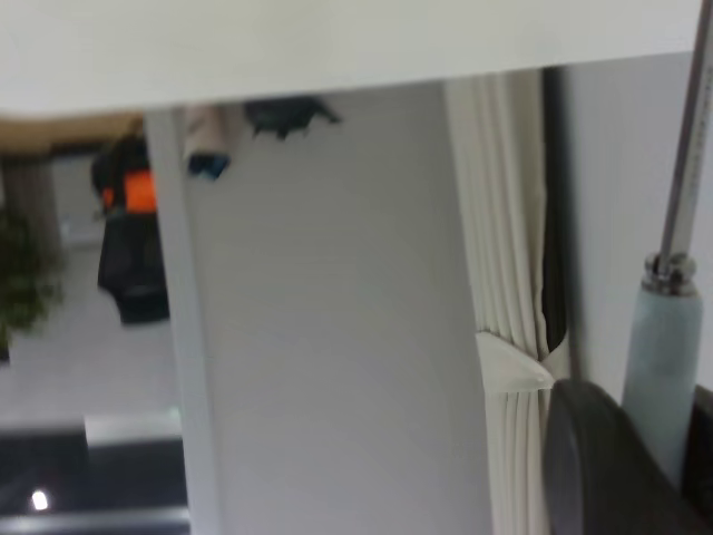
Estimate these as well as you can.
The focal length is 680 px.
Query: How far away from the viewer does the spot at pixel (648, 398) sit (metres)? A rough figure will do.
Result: 0.1 m
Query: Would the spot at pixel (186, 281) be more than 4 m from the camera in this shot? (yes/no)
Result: no
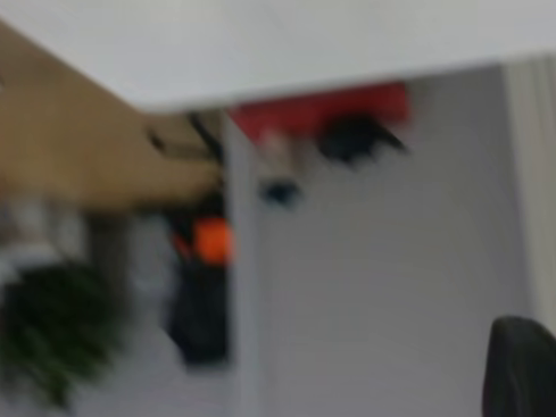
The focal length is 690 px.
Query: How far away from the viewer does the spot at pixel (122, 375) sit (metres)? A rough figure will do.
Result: 3.8 m
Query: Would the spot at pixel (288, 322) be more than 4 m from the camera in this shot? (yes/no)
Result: no
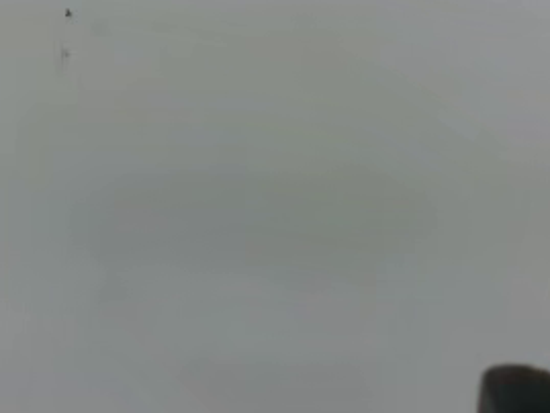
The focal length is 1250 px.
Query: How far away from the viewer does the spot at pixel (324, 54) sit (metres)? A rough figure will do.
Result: 0.5 m
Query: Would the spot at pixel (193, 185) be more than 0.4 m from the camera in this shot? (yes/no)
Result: yes
